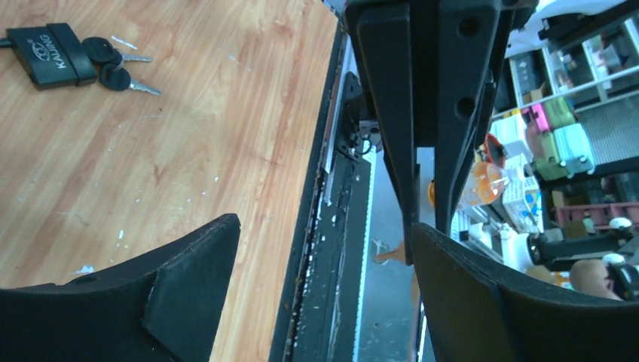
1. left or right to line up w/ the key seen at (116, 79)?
Left
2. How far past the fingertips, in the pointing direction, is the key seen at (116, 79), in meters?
0.224 meters
